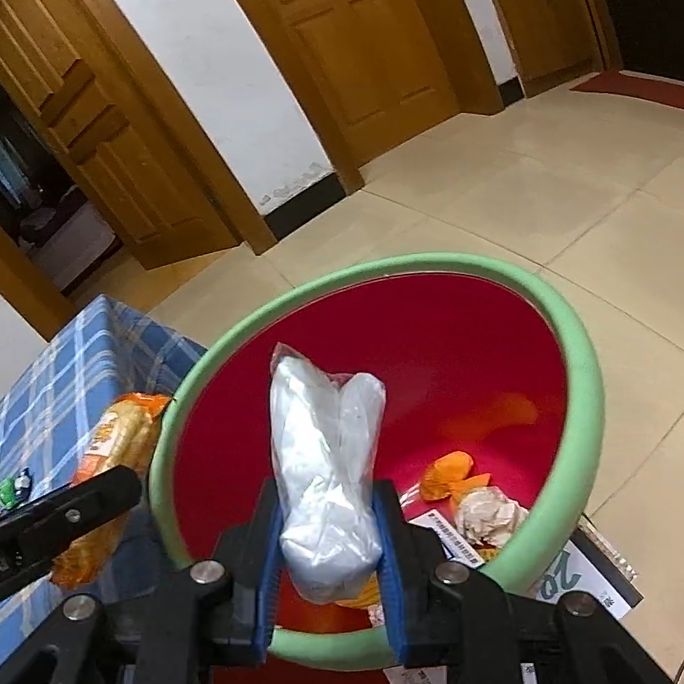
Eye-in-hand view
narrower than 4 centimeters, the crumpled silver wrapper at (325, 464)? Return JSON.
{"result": true}
